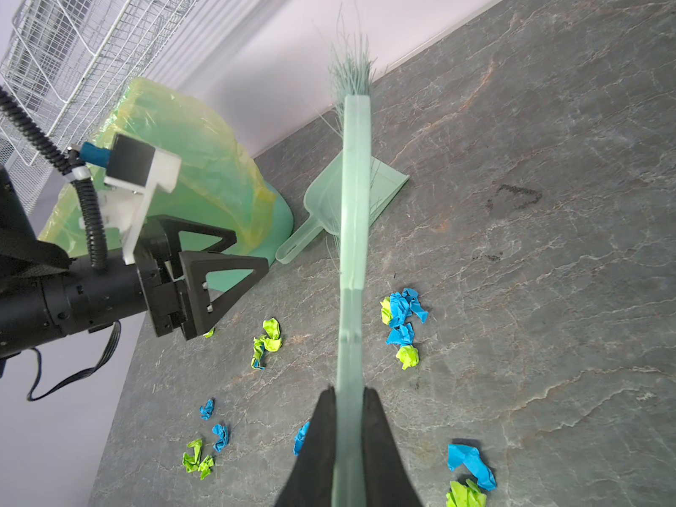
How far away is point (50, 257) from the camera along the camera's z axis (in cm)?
21.9

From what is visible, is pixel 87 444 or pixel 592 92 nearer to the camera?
pixel 592 92

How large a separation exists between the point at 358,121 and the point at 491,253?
240 millimetres

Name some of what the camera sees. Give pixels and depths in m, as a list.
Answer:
- green bag (199, 145): 0.336 m
- pale green brush (355, 197): 0.097 m
- pale green dustpan (300, 241): 0.459 m

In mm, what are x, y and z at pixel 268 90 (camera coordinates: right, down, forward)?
(-140, -310, 571)

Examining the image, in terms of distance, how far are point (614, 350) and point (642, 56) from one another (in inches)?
10.29

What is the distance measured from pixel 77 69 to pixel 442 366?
2.445 ft

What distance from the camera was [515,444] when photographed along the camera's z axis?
0.746ft

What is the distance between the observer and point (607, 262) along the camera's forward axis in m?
0.226

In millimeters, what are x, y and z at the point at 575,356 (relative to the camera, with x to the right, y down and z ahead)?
(187, 76, 221)

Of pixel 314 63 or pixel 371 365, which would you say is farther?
pixel 314 63

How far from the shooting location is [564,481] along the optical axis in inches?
8.05

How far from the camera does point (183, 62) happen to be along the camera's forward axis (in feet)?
1.780

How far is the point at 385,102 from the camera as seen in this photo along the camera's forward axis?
0.460m

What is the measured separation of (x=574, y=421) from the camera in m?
0.210

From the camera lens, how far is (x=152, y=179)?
0.225 metres

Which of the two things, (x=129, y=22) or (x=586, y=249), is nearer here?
(x=586, y=249)

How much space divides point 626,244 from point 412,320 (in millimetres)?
191
